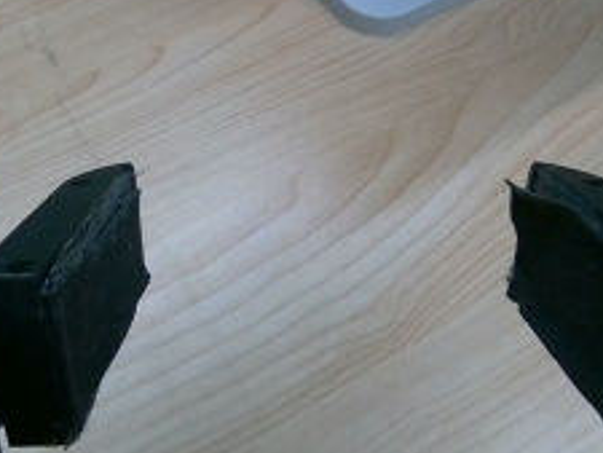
point column 566, row 344 vs point column 92, row 36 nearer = point column 566, row 344
point column 341, row 347 vs point column 590, row 105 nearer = point column 341, row 347
point column 100, row 79 observed depth (cm) = 27
point column 100, row 68 depth (from camera) (cm) = 27
distance camera to point column 422, row 247 (cm) = 24
line length point column 590, row 105 to point column 92, row 36 (cm) = 25
